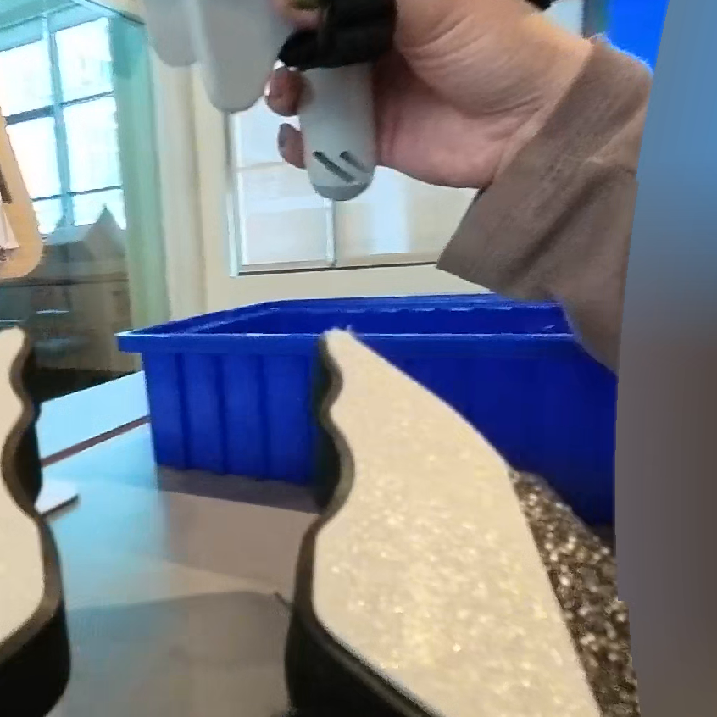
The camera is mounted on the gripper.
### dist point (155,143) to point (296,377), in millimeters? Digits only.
4416

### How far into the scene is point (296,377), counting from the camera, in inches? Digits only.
17.4

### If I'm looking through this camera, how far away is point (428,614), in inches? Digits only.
3.0

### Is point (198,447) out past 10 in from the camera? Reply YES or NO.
YES

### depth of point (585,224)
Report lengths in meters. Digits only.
0.279

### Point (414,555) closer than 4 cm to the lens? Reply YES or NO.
NO

